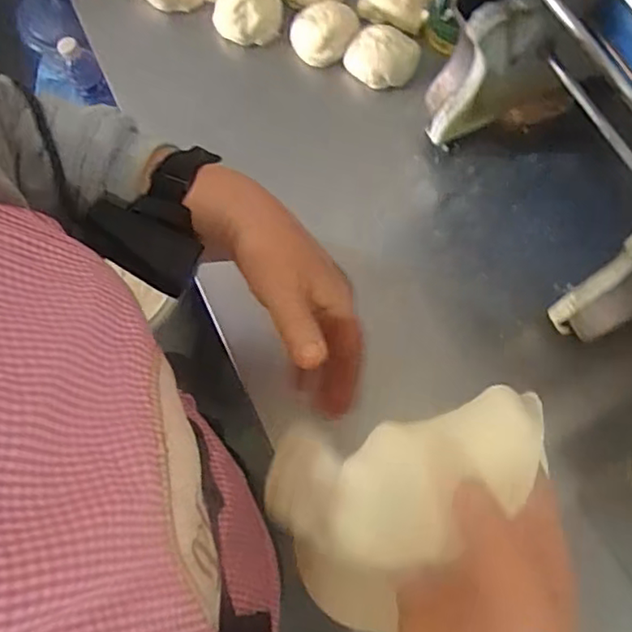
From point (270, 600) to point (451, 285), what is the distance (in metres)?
0.354

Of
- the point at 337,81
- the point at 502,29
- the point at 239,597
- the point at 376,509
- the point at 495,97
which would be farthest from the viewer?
the point at 337,81

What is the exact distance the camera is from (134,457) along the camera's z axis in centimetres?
26.3

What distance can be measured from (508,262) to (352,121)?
23.0 centimetres

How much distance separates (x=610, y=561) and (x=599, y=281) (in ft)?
0.778

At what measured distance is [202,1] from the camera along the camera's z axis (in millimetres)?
686

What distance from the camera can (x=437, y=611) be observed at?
268 mm

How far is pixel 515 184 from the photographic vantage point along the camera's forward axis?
2.107 ft

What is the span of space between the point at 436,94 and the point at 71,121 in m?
0.356

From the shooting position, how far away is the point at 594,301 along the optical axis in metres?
0.526

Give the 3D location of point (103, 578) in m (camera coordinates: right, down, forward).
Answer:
(-0.075, 0.092, 0.228)

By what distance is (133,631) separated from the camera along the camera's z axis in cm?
22.8

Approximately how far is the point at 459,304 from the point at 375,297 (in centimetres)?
8.3

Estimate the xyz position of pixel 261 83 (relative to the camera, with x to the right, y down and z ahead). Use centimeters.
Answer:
(-6.2, -26.5, 71.4)

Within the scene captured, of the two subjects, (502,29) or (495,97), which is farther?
(495,97)

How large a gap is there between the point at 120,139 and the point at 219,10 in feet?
1.105

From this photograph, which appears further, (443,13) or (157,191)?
(443,13)

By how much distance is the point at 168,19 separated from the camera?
0.712 metres

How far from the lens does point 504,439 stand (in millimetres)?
278

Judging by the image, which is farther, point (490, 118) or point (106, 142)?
point (490, 118)

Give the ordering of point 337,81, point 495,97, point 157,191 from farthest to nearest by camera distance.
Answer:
1. point 337,81
2. point 495,97
3. point 157,191

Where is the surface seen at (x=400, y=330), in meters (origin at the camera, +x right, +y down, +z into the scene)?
(0.082, 0.014, 0.617)

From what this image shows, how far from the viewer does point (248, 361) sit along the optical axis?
0.589m
